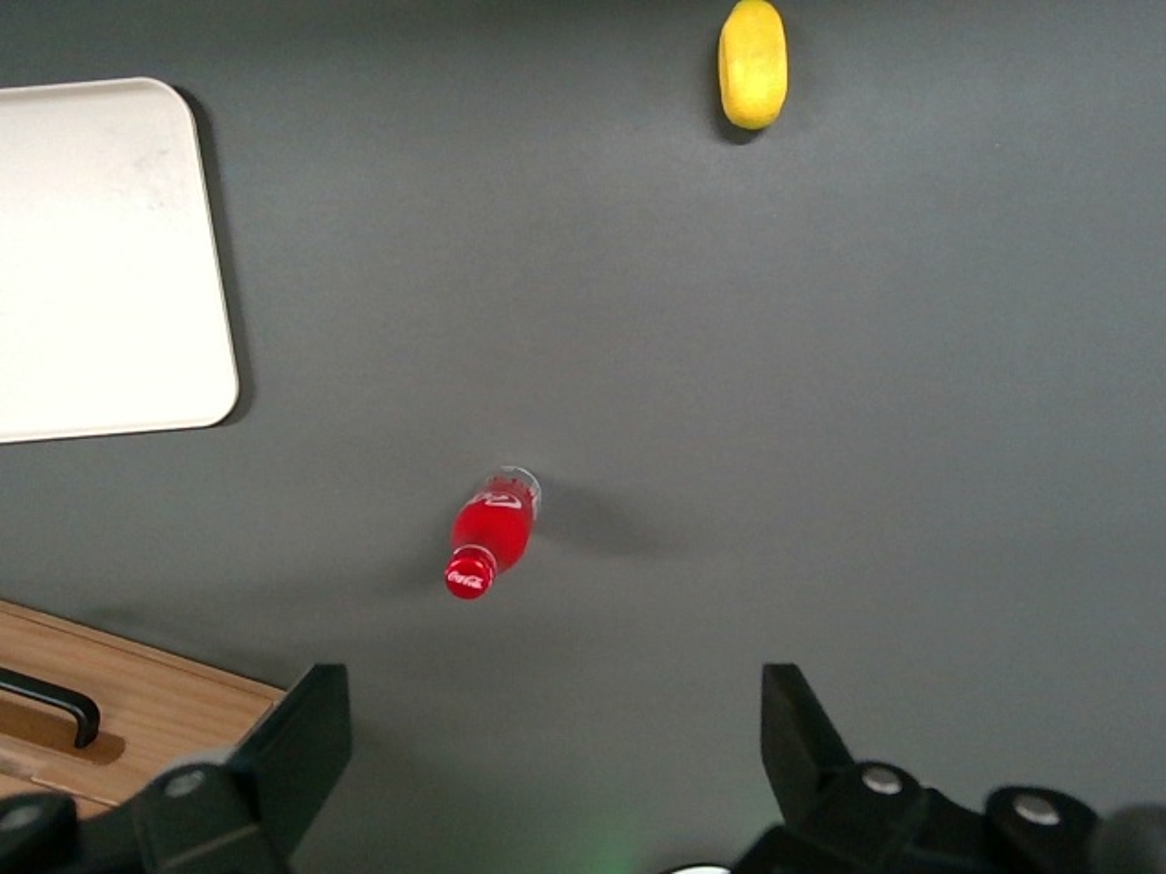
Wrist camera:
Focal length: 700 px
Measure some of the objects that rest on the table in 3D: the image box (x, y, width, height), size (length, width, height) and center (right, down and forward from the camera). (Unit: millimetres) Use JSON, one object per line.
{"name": "red coca-cola bottle", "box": [445, 466, 96, 133], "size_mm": [52, 44, 176], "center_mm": [-60, 57, 513]}

